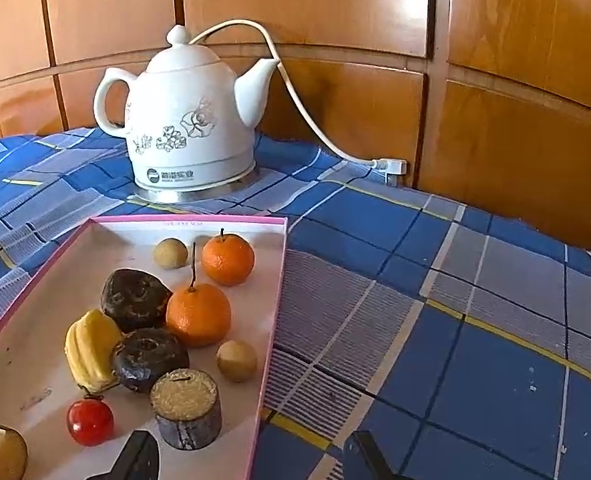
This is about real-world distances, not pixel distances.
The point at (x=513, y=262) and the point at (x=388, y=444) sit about 0.255 meters from each other.
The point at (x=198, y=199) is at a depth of 0.445 meters.
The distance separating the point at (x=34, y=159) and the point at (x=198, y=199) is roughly 0.448 meters.
